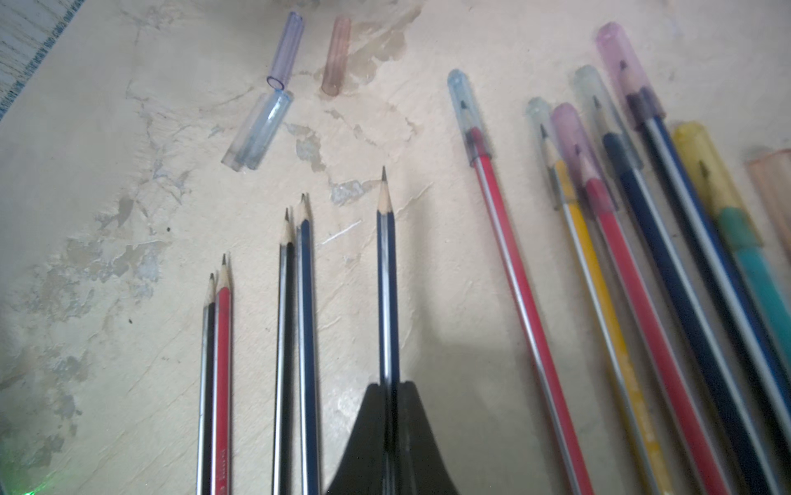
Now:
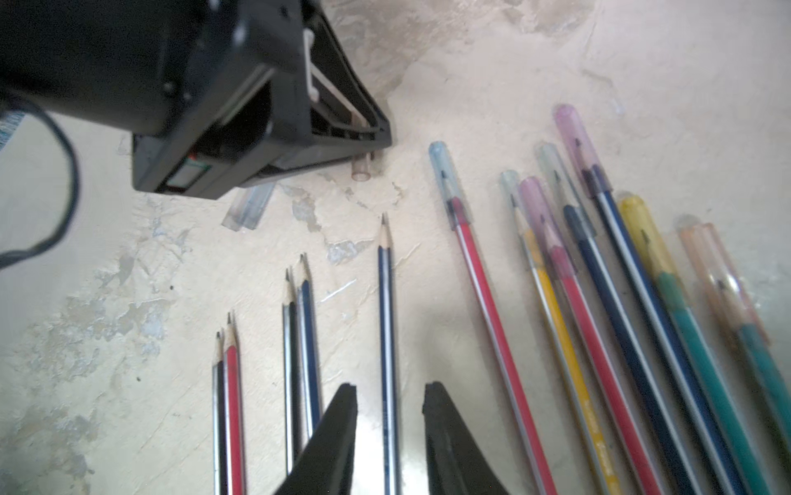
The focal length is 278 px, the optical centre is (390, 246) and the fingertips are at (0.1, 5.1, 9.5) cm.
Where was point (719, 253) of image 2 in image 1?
out of view
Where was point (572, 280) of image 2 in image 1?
[611, 217]
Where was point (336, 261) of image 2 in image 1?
[340, 202]
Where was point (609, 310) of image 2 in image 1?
[656, 252]
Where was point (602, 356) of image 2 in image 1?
[646, 304]
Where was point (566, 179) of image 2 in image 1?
[608, 105]
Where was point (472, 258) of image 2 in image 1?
[493, 195]
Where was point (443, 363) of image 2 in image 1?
[453, 312]
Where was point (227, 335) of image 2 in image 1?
[221, 276]
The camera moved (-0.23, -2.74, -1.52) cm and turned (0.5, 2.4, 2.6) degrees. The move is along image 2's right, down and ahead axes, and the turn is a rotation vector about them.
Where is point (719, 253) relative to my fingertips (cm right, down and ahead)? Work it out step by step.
Match in image 1: out of view, so can't triangulate
Depth: about 11.5 cm
Right of the camera = (x - centre x) * depth / focal length = (719 - 390) * 11.5 / 278 = 13.6 cm
Down from the camera = (y - centre y) * depth / focal length = (253 - 246) * 11.5 / 278 = 0.3 cm
From the fingertips = (right, down, depth) - fingertips = (13.6, 0.3, 11.5) - (0.1, 5.1, 9.5) = (13.5, -4.8, 2.0) cm
Between the fingers? no
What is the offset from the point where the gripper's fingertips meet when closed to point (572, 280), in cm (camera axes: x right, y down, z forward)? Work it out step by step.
Match in image 1: (611, 217)
Lens distortion: small
Corrected for the turn = (611, 217) rotated by (-0.5, -2.4, -2.6) degrees = (591, 211)
Disparity in y = 211 - 280 = -69 px
Pixels from centre = 211 - 246 = -35 px
Depth = (focal length * move down - pixels from centre * move ahead) / disparity = (278 * (-2.74) - (-35) * (-1.52)) / (-69) = (-761.72 - 53.2) / (-69) = -814.92 / (-69) = 11.8 cm
Right of the camera = (x - centre x) * depth / focal length = (572 - 390) * 11.8 / 278 = 7.7 cm
Down from the camera = (y - centre y) * depth / focal length = (280 - 246) * 11.8 / 278 = 1.4 cm
From the fingertips = (right, down, depth) - fingertips = (7.7, 1.4, 11.8) - (0.1, 5.1, 9.5) = (7.6, -3.7, 2.3) cm
Between the fingers? no
